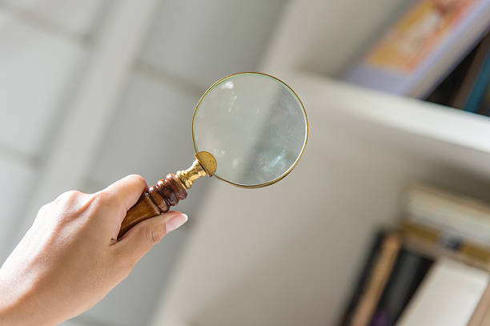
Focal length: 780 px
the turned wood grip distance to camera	24.5 inches
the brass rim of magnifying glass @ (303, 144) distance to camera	25.5 inches
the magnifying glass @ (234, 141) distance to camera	26.4 inches
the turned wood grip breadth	0.9 inches
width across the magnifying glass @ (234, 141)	3.6 inches
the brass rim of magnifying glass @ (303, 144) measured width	3.7 inches
